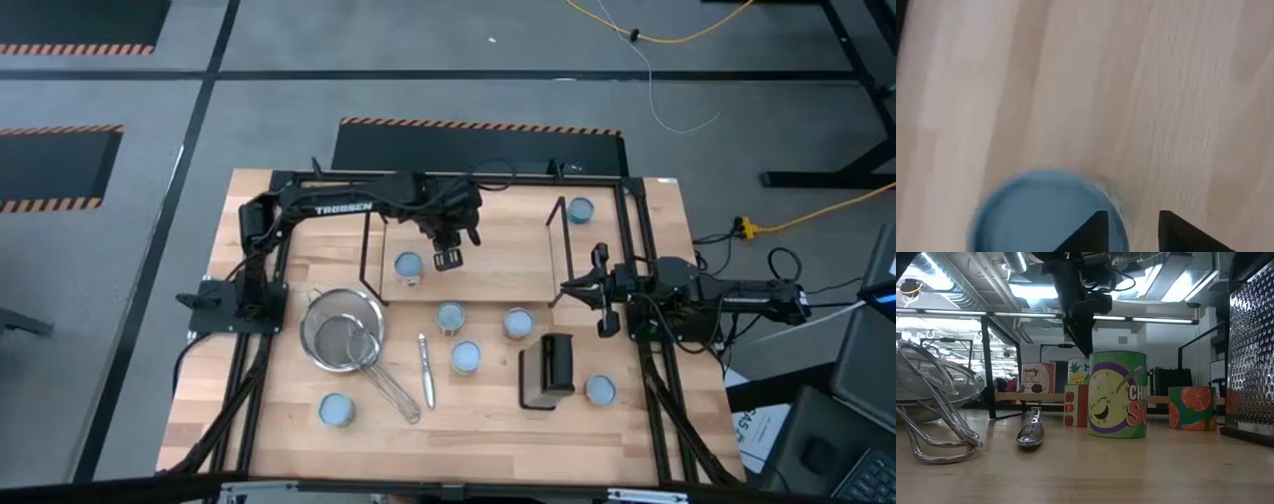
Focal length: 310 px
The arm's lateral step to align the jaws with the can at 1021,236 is 48mm left.
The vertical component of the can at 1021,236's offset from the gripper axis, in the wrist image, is 21mm down.
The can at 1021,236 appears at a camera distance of 139mm.
